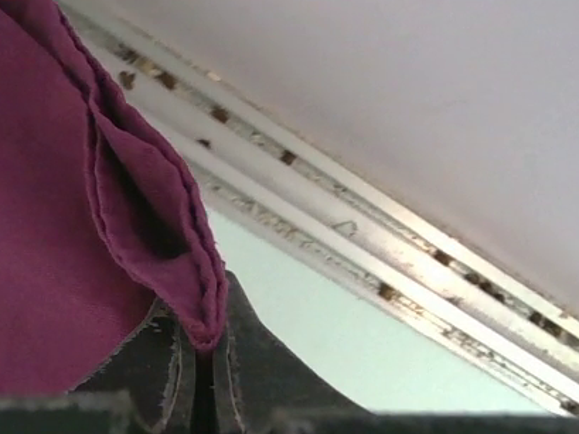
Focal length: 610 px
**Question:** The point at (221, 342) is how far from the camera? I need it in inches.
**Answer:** 3.8 in, roughly.

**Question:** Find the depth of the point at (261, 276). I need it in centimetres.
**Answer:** The depth is 30.7 cm.

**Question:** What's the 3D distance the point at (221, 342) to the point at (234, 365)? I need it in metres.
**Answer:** The distance is about 0.010 m.

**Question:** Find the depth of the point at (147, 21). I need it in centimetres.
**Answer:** About 28.3 cm.

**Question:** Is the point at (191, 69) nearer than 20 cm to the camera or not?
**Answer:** No.

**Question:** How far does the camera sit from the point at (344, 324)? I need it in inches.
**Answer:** Somewhere near 12.7 in.

